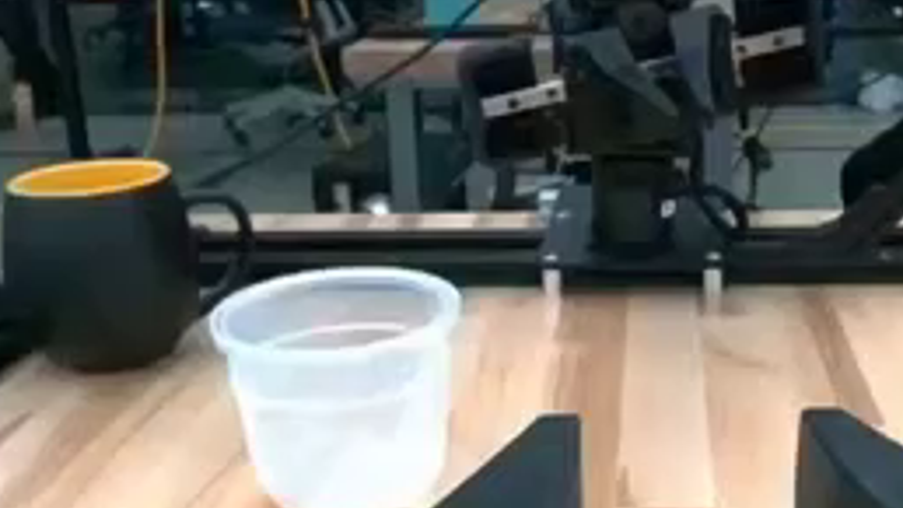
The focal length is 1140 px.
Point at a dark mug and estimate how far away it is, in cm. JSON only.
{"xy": [96, 239], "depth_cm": 60.8}
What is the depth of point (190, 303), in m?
0.67
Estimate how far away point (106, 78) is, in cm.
489.6
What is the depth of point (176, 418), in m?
0.58
